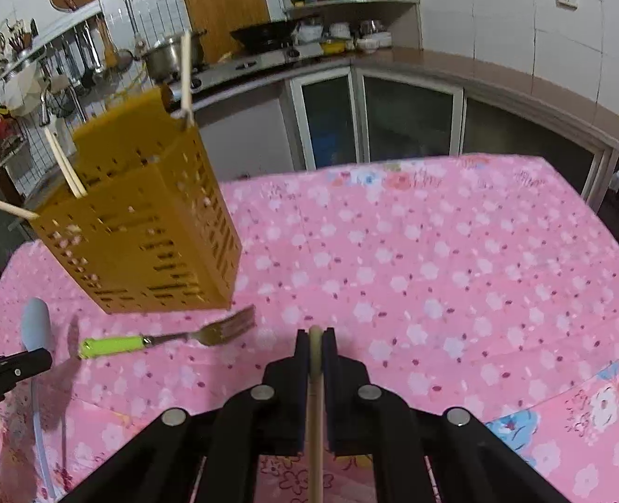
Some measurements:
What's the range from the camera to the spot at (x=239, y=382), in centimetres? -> 17.4 cm from the camera.
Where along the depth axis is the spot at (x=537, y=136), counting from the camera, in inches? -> Somewhere near 23.6 in.
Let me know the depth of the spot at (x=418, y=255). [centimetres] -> It's roughly 23.0 cm from the lens.
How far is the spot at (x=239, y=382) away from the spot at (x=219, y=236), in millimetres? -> Approximately 113 mm.
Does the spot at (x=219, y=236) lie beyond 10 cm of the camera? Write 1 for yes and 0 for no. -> 1
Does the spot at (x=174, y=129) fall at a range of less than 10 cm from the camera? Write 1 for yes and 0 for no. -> 0
